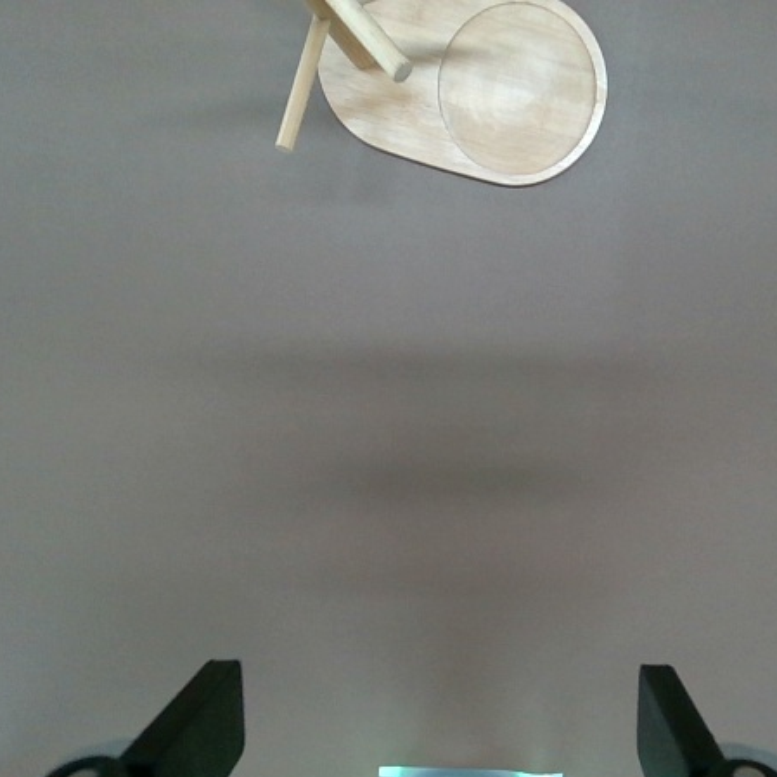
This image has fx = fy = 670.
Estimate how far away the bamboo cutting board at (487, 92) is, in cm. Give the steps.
Real size ≈ 21.0 cm
Opposite edges: (324, 92), (606, 92)
Apparent size = 606 - 324 = 282 px
Depth = focal length * real size / apparent size = 670 * 21.0 / 282 = 49.9 cm
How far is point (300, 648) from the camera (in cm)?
65.1
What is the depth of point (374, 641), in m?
0.65
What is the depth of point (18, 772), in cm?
69.2
